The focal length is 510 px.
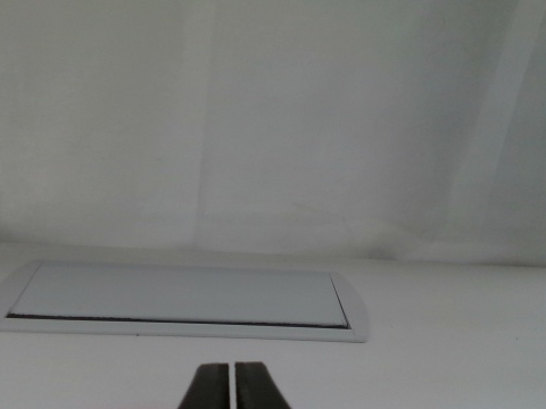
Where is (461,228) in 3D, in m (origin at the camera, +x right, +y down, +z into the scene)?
(0.216, 0.028, 0.606)

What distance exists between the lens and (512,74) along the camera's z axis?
0.529 m

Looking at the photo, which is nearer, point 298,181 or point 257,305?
point 257,305

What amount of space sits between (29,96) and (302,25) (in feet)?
0.889

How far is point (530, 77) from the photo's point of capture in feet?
1.749

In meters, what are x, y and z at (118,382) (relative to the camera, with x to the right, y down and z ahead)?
(-0.112, 0.130, 0.371)

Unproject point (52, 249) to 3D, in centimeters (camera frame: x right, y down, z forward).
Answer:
(-24.0, 4.9, 55.2)

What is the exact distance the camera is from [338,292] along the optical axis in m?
0.523

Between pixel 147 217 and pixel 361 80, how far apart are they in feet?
0.877

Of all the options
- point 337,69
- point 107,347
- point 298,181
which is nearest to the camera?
point 107,347

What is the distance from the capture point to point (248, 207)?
566 millimetres

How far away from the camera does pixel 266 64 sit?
19.51 inches

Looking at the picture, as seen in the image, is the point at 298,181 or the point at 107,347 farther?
the point at 298,181

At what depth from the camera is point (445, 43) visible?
0.509 meters

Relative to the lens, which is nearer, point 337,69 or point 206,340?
point 206,340

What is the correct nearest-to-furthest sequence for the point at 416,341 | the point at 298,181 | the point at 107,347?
the point at 107,347
the point at 416,341
the point at 298,181

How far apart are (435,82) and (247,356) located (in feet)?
1.063

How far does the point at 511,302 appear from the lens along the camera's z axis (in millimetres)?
540

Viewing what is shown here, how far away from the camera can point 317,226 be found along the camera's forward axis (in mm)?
586

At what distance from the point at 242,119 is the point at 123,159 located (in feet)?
0.429

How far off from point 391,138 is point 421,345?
0.214 m

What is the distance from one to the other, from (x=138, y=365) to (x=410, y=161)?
0.346 meters

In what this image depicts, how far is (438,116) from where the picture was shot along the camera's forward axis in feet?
1.775
